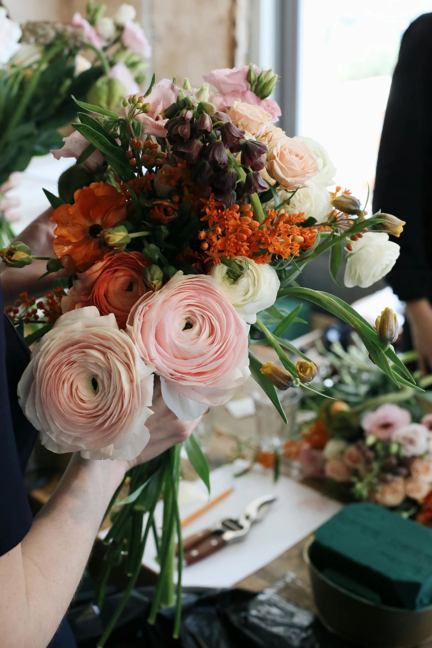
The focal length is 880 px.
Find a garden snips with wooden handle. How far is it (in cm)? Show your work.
Location: (225, 531)
Endpoints: (183, 558), (275, 499)
Apparent size = √((275 − 183)² + (558 − 499)²) = 109 px
Real size ≈ 13.5 cm
Distance from the camera = focal length × real size ÷ apparent size = 880 × 13.5 ÷ 109 = 109.0 cm
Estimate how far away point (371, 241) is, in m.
0.79
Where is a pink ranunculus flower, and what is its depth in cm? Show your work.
Location: (88, 389)
Endpoints: (65, 315), (111, 458)
Apparent size = √((111 − 65)² + (458 − 315)²) = 150 px
Real size ≈ 11.7 cm
Distance from the camera = focal length × real size ÷ apparent size = 880 × 11.7 ÷ 150 = 68.6 cm
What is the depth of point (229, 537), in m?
1.08
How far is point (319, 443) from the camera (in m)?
1.25
